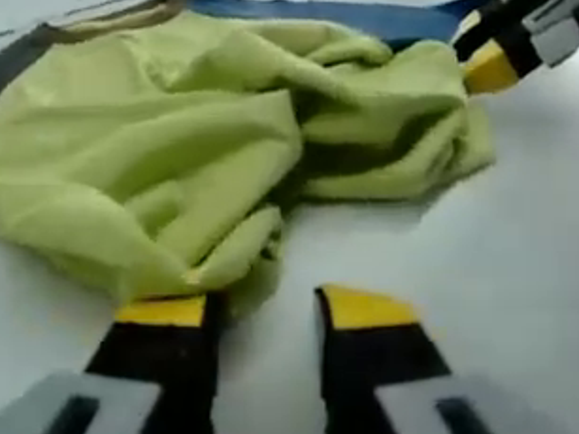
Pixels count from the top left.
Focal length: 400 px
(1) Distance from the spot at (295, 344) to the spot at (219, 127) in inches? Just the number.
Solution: 3.2
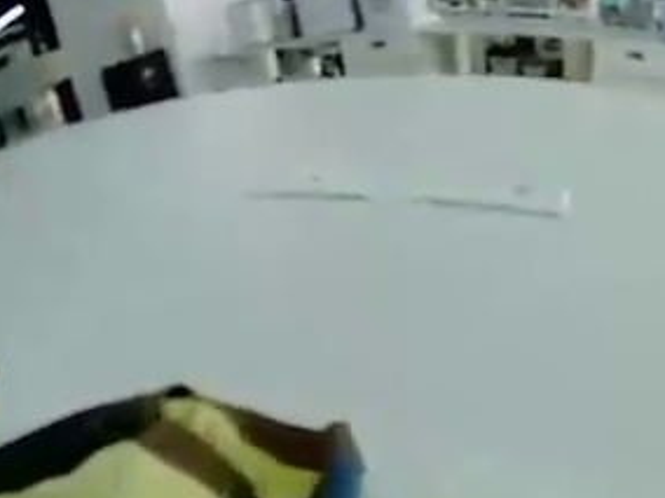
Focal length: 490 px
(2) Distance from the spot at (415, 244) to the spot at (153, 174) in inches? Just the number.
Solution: 16.7
